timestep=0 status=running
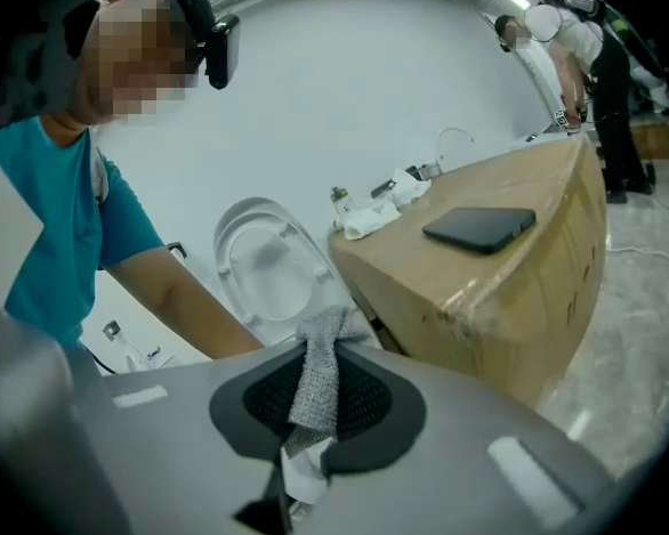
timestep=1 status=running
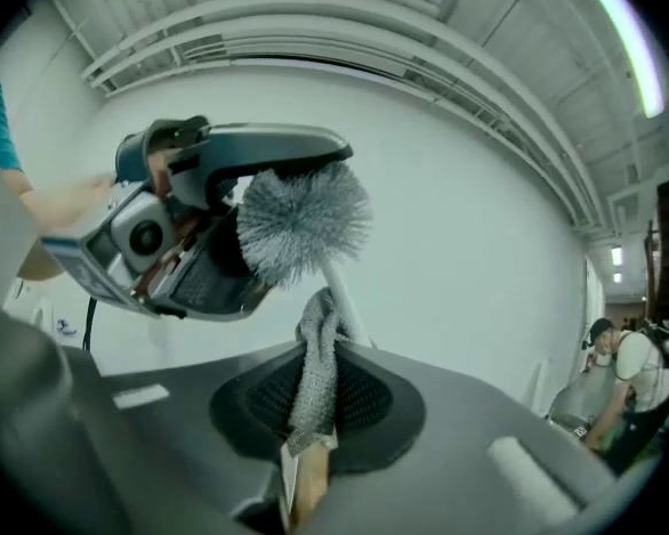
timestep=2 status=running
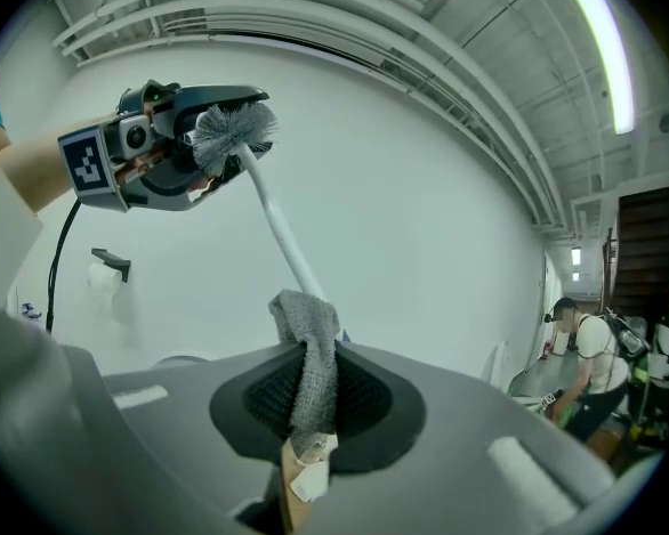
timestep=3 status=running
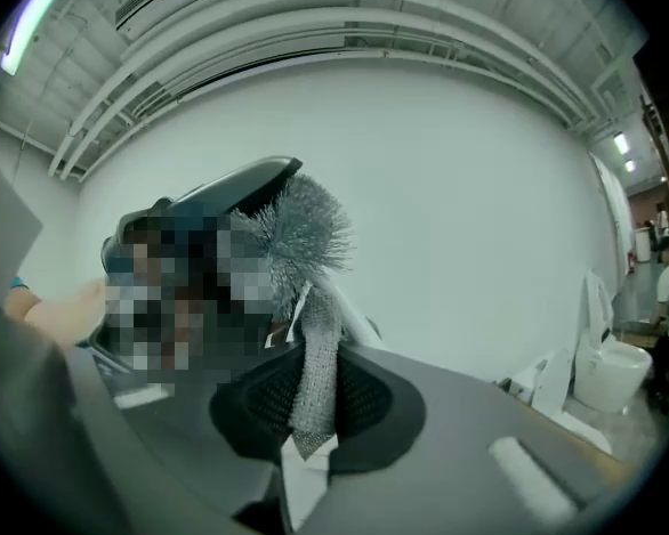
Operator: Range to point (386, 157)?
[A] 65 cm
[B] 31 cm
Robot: [A]
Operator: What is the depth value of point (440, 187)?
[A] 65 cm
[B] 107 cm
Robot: [A]
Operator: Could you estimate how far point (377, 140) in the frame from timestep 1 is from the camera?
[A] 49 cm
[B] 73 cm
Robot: [B]
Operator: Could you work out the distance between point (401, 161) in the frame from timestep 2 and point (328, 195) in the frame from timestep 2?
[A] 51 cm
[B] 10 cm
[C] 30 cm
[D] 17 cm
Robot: [A]
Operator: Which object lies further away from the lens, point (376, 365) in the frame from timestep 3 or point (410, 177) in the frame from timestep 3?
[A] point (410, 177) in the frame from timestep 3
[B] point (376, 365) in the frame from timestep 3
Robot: [A]
